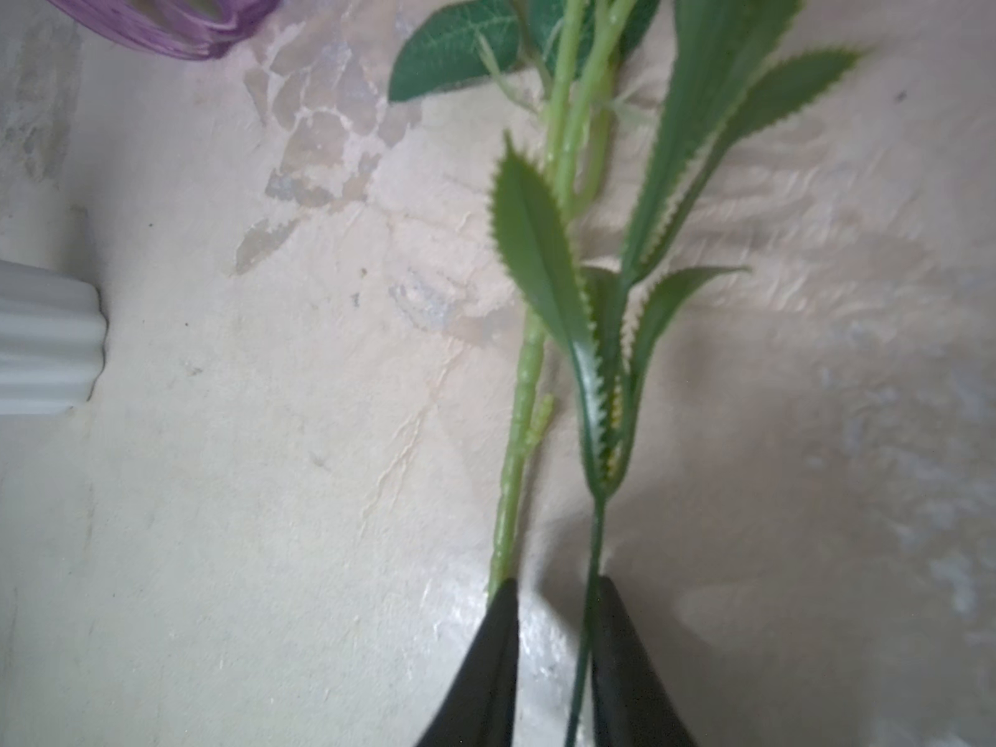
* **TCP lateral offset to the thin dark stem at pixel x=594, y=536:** 0.8 centimeters to the right.
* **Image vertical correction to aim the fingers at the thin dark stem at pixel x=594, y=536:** Up.
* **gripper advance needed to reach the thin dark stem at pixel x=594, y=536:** 0.5 centimeters.
